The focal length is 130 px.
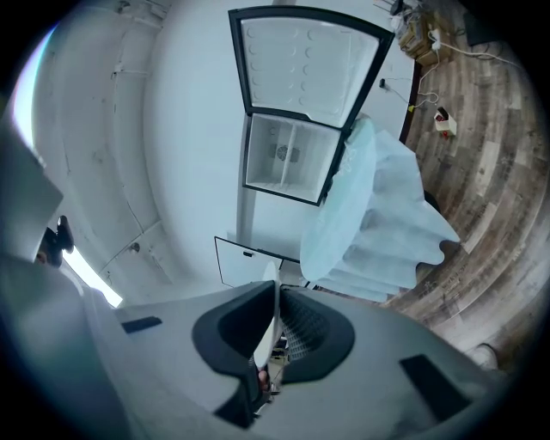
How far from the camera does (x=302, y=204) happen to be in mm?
1265

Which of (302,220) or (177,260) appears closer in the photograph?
(302,220)

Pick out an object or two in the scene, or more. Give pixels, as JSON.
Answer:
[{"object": "fridge", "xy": [289, 162]}]

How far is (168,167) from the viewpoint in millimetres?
1273

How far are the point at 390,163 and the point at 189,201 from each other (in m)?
1.855

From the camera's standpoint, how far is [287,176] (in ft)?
2.675

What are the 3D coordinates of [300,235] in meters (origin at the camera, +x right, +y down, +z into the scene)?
(0.286, 0.207, 1.481)

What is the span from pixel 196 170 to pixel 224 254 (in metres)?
1.071

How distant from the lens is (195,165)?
1194 mm

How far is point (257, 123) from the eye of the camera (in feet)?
1.765

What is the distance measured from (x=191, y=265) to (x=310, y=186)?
2.940m

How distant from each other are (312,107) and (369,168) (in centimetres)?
30.3

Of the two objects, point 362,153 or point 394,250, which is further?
point 362,153

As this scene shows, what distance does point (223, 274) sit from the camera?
188.9 cm

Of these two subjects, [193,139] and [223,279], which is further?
[223,279]

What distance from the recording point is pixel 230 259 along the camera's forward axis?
1.612 meters

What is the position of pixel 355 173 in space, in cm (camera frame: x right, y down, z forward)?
(25.9, -14.6, 37.1)

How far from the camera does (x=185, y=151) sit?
44.46 inches
